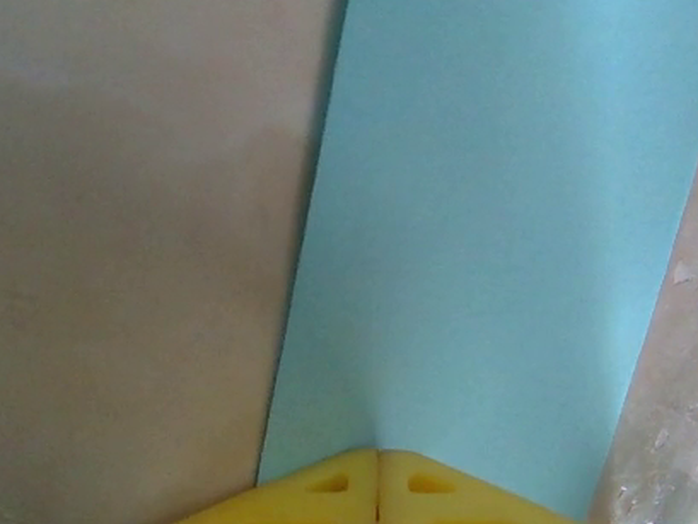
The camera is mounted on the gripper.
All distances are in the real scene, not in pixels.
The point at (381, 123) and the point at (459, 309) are 1.3 in apart.
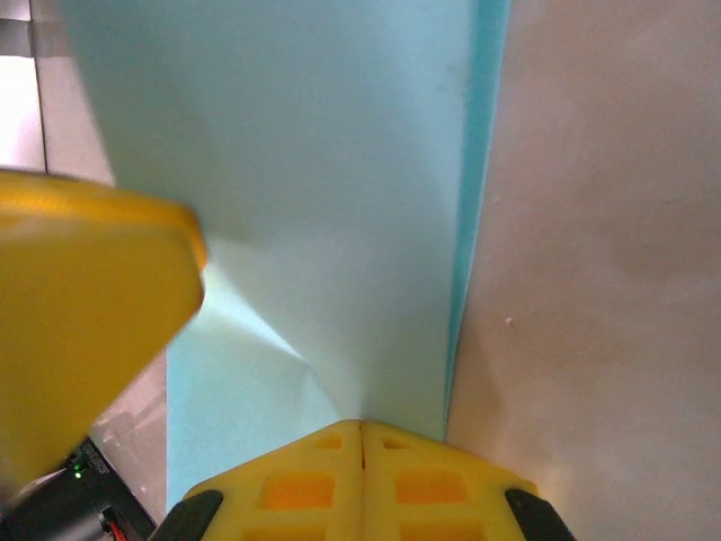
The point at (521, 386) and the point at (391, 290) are 0.9 in apart.
